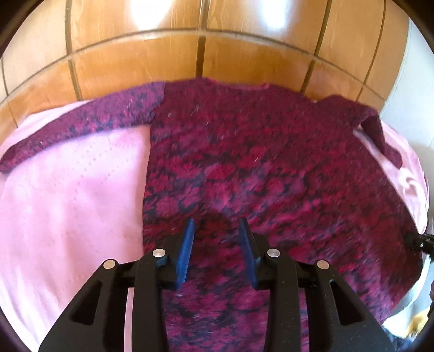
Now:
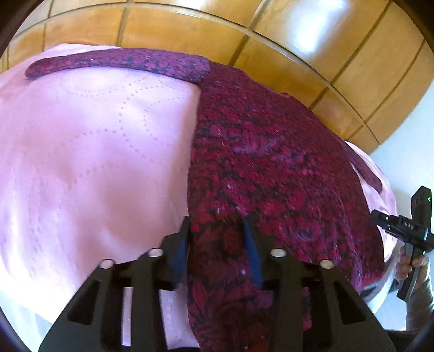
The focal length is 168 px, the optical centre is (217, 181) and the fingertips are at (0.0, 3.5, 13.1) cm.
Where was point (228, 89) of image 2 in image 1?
[181, 122]
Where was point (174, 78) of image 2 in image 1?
[125, 127]
